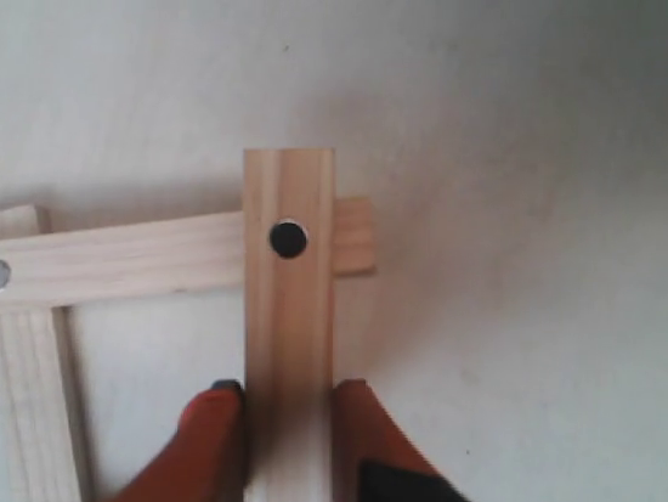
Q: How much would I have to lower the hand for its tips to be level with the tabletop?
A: 0.025 m
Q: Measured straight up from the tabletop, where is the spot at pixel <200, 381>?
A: 0.000 m
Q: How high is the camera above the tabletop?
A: 0.144 m
